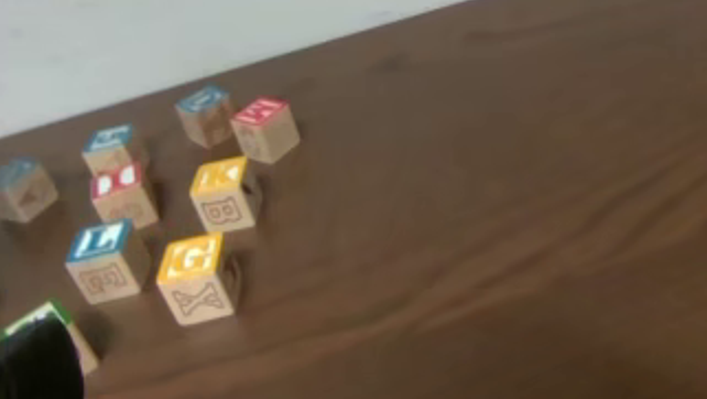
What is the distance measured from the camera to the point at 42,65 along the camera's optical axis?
0.596 metres

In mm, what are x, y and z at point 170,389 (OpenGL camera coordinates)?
(-82, -85, -345)

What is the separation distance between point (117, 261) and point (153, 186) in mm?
115

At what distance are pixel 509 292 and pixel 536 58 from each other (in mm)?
231

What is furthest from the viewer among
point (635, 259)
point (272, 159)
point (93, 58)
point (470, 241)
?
point (93, 58)

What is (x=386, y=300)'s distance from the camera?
35.2cm

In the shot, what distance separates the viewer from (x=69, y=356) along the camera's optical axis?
10.0 cm

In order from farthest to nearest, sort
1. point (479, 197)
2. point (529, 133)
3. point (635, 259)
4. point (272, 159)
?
point (272, 159) → point (529, 133) → point (479, 197) → point (635, 259)

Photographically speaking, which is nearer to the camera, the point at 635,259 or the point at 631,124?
the point at 635,259

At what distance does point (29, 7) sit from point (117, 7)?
0.064 meters

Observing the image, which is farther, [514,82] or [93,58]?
[93,58]

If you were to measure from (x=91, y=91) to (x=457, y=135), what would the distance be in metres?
0.331

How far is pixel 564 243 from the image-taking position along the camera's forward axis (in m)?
0.348

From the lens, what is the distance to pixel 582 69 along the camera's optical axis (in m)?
0.473

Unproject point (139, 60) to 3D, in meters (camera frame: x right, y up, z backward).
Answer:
(-0.176, 0.116, -0.605)

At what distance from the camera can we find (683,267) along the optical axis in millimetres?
316

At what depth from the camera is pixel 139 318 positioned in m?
0.391

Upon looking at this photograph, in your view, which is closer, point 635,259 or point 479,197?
point 635,259

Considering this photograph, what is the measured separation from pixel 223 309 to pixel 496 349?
0.458ft

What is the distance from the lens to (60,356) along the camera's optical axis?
3.82 inches

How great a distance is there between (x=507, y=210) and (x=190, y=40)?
340 millimetres

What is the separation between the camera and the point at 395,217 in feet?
1.316

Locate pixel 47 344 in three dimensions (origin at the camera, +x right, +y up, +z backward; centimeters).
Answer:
(-3.7, -1.7, -9.4)
